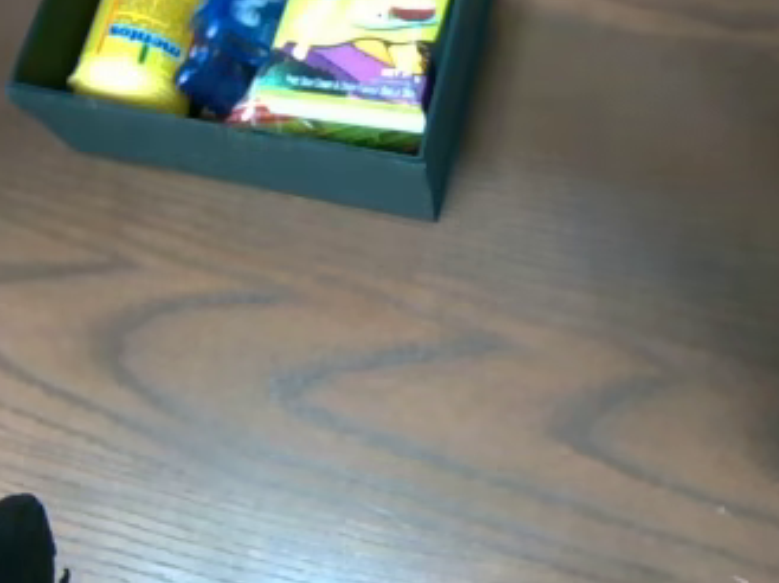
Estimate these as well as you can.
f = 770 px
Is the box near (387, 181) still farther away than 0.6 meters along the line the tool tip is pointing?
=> No
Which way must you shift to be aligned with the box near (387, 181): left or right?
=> Left
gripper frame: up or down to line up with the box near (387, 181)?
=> Down
